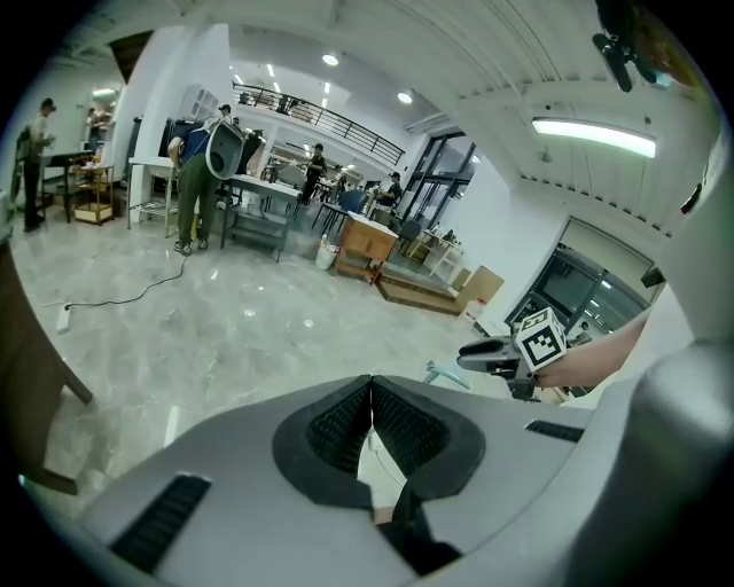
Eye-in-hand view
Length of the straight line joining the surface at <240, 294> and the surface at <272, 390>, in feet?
2.7ft.

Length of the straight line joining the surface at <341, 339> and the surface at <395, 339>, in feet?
1.8ft.

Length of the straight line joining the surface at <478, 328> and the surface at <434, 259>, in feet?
6.2ft.

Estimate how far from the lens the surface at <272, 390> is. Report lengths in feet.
2.5ft.

